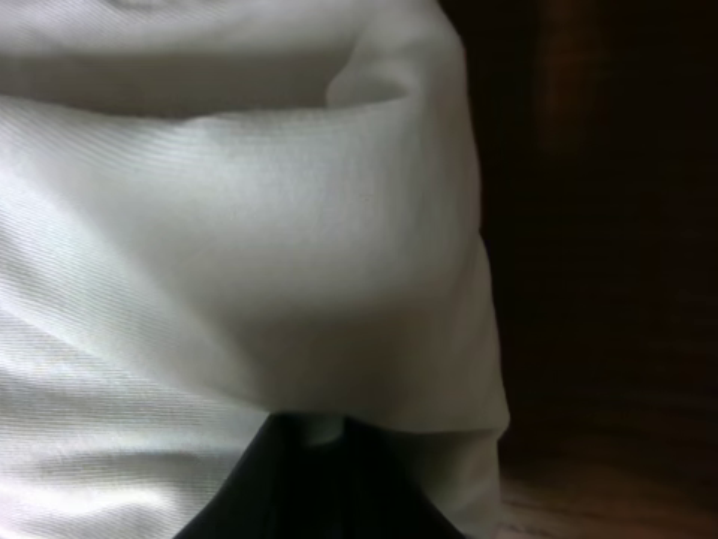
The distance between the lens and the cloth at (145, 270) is 3.6in.
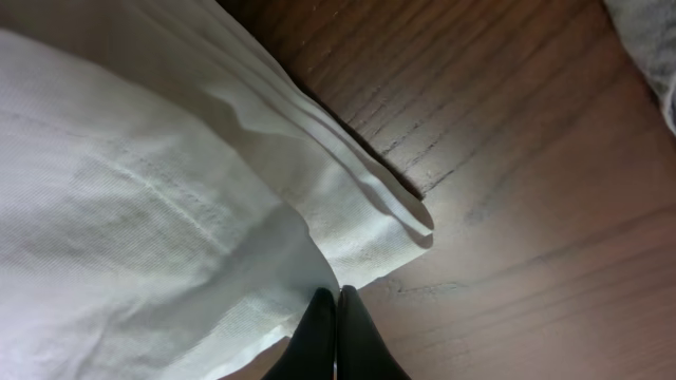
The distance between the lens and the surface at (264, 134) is 4.2in.
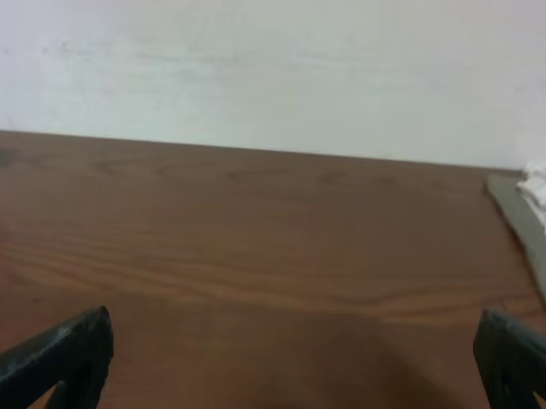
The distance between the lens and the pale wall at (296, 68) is 21.6in.
